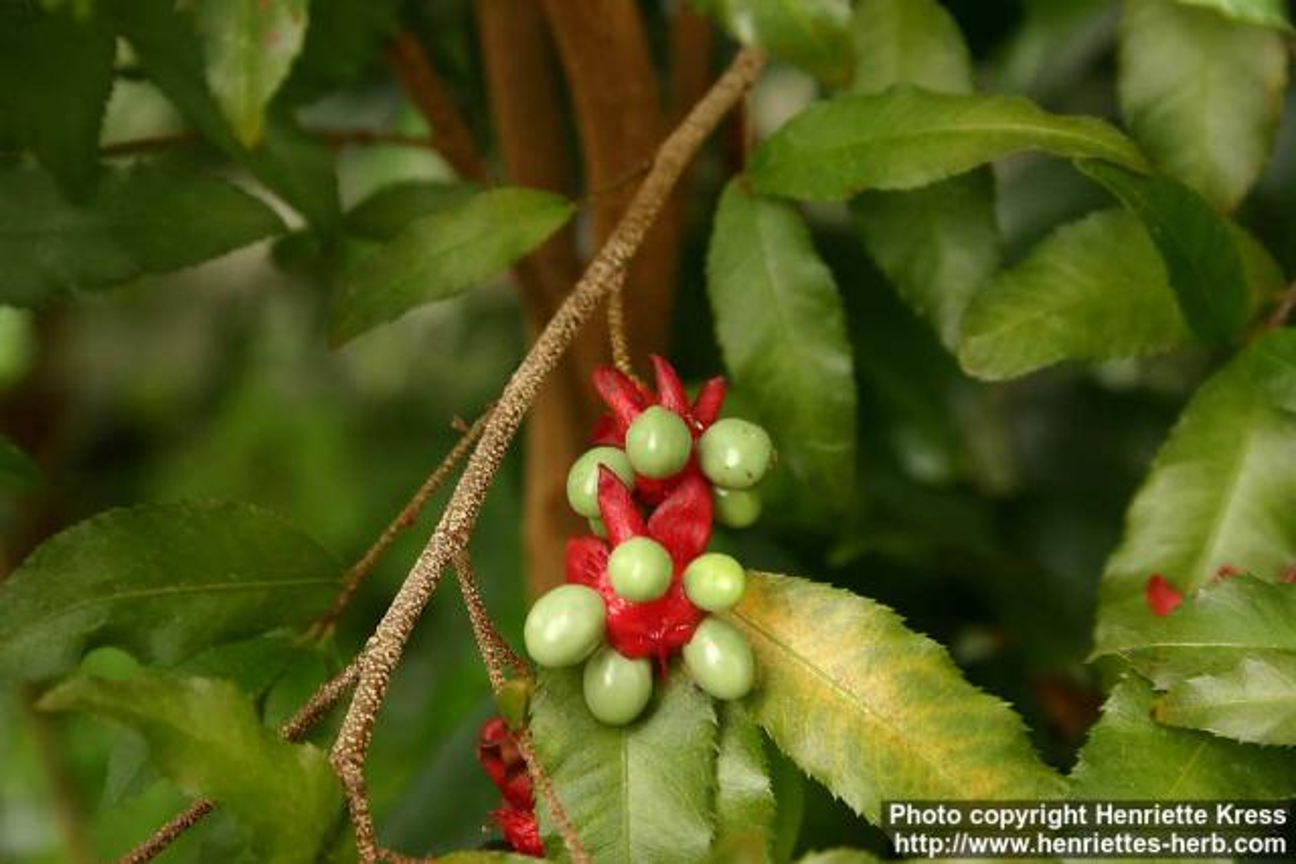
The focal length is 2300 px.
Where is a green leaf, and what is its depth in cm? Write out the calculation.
Location: (920, 140)
Edges: (754, 156), (1118, 132)
Span in pixels = √((1118 − 754)² + (156 − 132)²) = 365 px
True span ≈ 4.3 cm
Depth = focal length × true span / span in pixels = 2300 × 4.3 / 365 = 27.1 cm
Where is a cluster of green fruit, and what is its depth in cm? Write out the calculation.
Location: (655, 563)
Edges: (606, 721), (699, 421)
Span in pixels = √((699 − 606)² + (721 − 421)²) = 314 px
True span ≈ 3.3 cm
Depth = focal length × true span / span in pixels = 2300 × 3.3 / 314 = 24.2 cm
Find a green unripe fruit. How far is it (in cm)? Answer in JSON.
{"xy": [719, 660], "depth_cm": 24.0}
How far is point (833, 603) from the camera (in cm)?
24.8
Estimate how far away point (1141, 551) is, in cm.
28.0
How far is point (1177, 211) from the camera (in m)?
0.270
